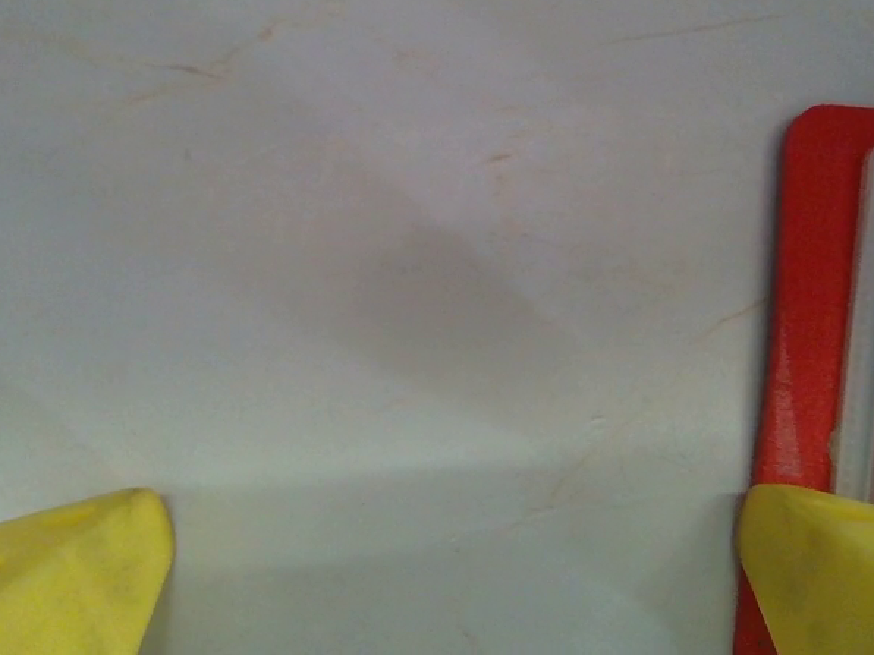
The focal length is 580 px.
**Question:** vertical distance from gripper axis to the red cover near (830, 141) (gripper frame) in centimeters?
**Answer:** up 5.6 centimetres

